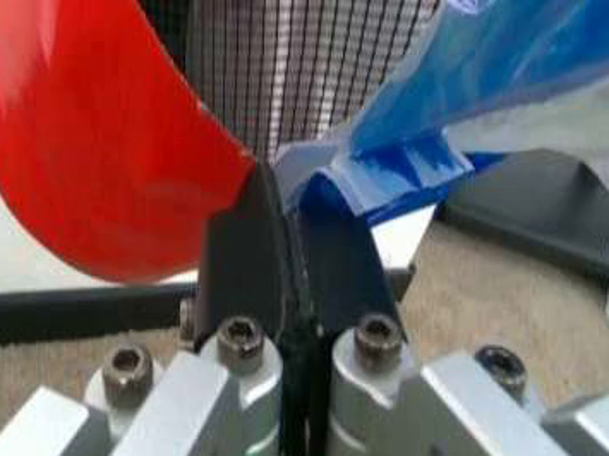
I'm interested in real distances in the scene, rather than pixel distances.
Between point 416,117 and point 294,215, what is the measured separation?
3.0cm

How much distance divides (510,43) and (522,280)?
40.97 inches

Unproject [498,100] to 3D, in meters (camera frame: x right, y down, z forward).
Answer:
(0.038, -0.019, 0.117)

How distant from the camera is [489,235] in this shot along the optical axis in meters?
1.113

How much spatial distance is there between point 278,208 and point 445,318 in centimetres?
81.1

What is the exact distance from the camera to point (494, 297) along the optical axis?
100.4 cm

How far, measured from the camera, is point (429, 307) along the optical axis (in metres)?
0.899

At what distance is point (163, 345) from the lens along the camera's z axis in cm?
59.4

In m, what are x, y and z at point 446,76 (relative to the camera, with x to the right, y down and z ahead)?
(0.028, -0.023, 0.114)

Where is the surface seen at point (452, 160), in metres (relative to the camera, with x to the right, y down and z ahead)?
(0.031, -0.011, 0.123)

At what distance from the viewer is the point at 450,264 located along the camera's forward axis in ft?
3.330

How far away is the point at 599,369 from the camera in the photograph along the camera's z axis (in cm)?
100.4

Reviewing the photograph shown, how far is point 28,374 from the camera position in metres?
0.501

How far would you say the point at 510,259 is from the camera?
1.123 metres

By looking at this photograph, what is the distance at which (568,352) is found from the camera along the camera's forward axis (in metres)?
0.993
